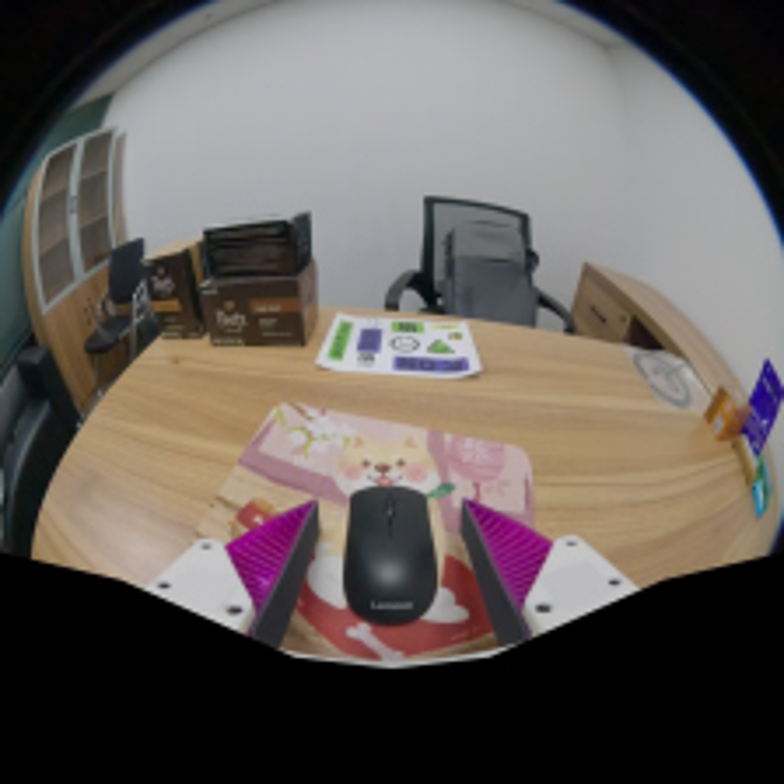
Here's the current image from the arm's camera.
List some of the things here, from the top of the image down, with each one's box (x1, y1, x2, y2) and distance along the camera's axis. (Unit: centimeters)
1. black office chair: [385, 196, 574, 332], 99.3 cm
2. black box: [203, 214, 312, 280], 31.1 cm
3. brown cardboard box: [144, 238, 203, 340], 32.9 cm
4. brown cardboard box: [200, 259, 318, 346], 35.5 cm
5. white sticker sheet: [315, 312, 483, 378], 40.7 cm
6. pink cartoon mouse pad: [196, 402, 536, 662], 26.2 cm
7. black computer mouse: [343, 486, 438, 626], 16.3 cm

